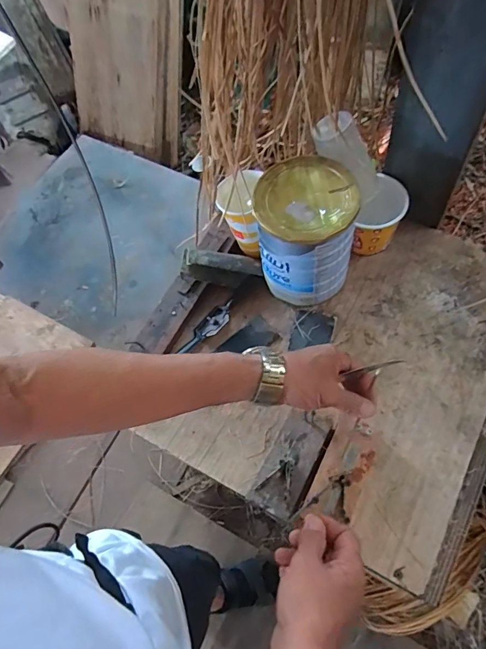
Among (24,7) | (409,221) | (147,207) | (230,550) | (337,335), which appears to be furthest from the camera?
(24,7)

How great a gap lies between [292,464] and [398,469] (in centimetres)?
13.2

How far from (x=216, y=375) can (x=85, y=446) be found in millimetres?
1141

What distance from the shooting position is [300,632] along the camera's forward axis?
1.081 ft

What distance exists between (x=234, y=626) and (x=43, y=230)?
1.56 metres

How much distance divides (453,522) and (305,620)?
26.6 centimetres

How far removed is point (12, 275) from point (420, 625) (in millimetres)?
1696

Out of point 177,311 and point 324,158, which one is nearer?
point 324,158

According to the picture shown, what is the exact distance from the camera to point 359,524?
0.50 metres

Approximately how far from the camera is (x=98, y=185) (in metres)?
1.82

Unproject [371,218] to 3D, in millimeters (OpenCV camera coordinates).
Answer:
(174, -141, 582)

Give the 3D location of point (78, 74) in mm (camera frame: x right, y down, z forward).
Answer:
(-681, -1035, 1854)

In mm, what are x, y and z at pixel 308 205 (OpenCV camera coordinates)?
(78, -140, 517)

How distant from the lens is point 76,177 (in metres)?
1.85

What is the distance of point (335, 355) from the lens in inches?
17.97

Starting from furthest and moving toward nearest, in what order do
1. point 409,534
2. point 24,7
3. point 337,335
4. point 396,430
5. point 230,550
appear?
point 24,7, point 230,550, point 337,335, point 396,430, point 409,534

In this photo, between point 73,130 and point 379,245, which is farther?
point 73,130

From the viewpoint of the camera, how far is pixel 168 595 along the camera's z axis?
45.7 cm

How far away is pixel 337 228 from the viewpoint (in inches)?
19.23

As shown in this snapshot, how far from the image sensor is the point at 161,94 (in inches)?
72.24

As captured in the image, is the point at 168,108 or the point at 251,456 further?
the point at 168,108

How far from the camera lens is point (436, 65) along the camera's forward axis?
1.478 feet

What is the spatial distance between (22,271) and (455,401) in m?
1.64
